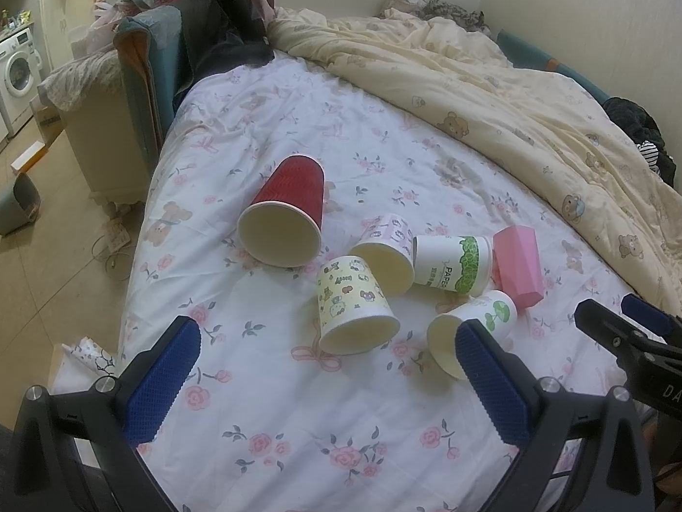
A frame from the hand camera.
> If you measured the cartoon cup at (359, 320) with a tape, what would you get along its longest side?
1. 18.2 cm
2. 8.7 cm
2
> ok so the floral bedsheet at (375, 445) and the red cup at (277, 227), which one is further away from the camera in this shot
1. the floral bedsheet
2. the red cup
2
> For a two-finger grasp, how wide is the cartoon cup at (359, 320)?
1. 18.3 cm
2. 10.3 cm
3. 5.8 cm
3
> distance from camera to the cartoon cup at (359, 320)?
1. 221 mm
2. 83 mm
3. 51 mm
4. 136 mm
1
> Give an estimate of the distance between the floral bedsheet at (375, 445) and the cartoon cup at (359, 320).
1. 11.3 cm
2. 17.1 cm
1
